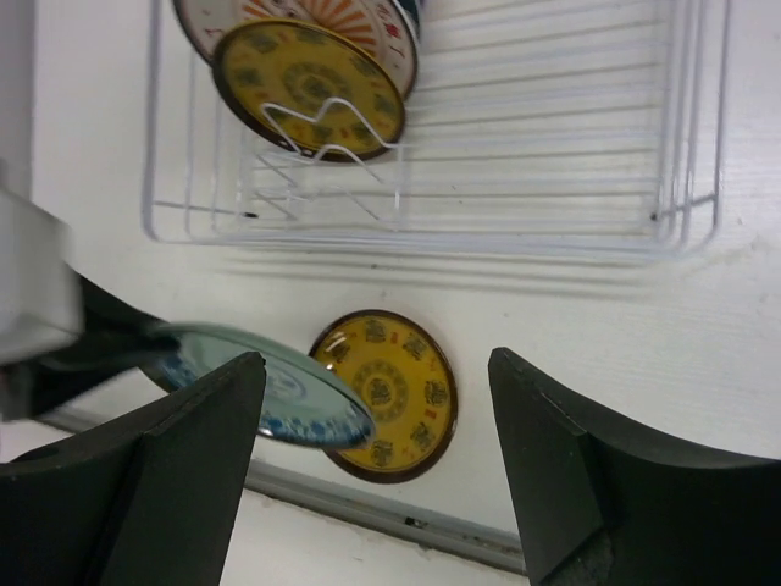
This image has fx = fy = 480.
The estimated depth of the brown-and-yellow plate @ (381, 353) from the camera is 41.1cm.
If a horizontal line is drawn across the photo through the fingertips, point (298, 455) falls below it.
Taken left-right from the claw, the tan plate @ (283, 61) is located 7.3cm left.
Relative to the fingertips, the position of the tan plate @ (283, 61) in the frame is higher.
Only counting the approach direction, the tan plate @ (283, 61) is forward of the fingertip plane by 27.3cm.
